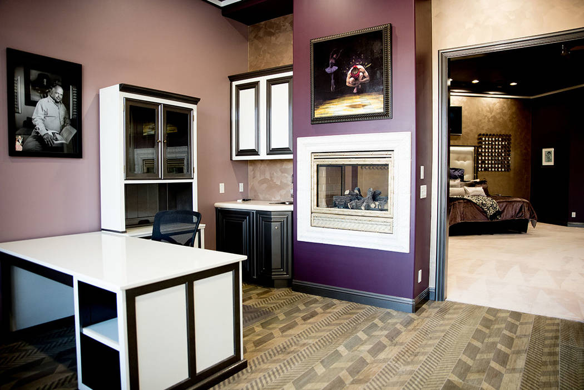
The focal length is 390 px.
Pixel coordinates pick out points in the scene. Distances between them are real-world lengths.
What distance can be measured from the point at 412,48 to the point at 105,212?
9.37 feet

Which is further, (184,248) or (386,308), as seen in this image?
(386,308)

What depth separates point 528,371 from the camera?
2.27m

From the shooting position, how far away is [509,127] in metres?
9.34

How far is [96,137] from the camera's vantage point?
332cm

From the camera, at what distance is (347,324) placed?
2988 mm

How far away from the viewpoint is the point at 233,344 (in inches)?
87.6

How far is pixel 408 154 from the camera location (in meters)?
3.15

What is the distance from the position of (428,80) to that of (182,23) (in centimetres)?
257

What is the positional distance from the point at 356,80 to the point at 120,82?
2104mm

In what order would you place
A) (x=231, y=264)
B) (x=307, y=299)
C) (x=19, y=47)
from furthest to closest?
(x=307, y=299) → (x=19, y=47) → (x=231, y=264)

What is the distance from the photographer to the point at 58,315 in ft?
9.87

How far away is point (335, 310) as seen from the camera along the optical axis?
3291mm

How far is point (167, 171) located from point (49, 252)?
1272mm

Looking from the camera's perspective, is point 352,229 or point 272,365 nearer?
point 272,365

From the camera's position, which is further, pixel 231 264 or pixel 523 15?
pixel 523 15

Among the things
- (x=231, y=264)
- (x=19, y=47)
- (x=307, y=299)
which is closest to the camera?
(x=231, y=264)

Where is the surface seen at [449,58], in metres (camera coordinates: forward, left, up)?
(3.53, -1.42, 1.23)

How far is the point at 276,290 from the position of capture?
3873 millimetres

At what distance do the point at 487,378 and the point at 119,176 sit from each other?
114 inches

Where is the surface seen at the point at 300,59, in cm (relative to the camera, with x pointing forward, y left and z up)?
(372, -8, 129)

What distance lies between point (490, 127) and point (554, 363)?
8.02 m

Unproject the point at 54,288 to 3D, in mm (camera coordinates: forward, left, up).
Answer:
(2979, 1808, -712)
